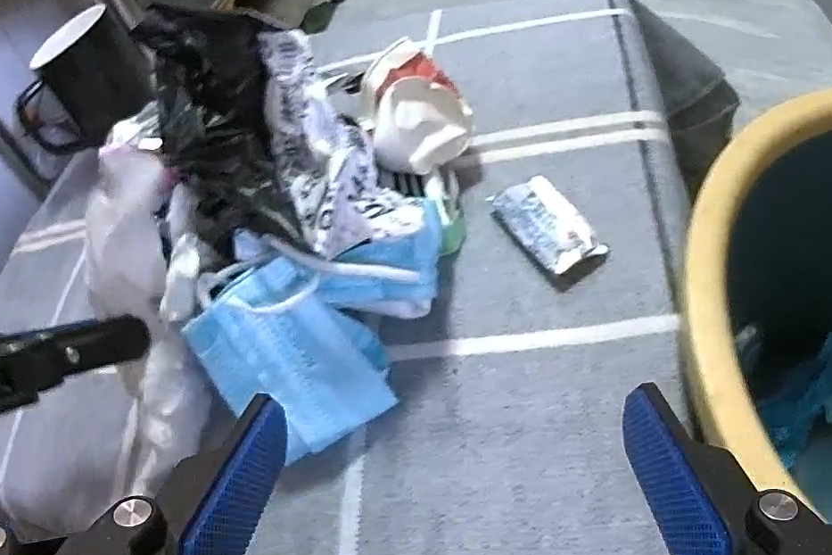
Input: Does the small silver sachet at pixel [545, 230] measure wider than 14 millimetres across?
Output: yes
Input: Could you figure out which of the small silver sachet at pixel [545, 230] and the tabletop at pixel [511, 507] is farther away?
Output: My answer is the small silver sachet.
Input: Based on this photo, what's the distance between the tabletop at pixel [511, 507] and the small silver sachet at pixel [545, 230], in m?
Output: Around 0.118 metres, point to point.
